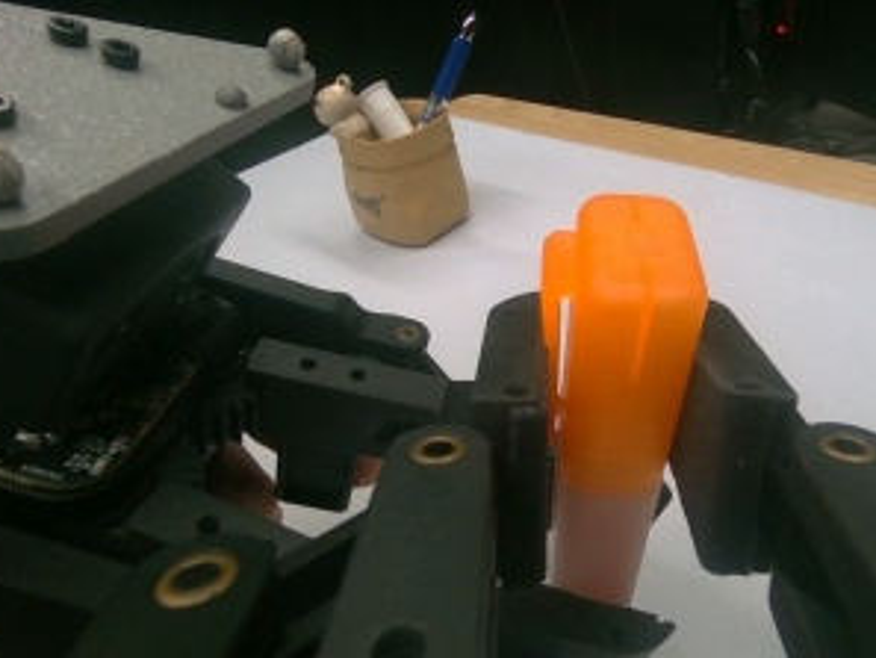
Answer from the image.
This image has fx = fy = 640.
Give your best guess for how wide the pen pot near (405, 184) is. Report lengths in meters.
around 0.076 m
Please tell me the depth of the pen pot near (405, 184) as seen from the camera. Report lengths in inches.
around 15.9 in
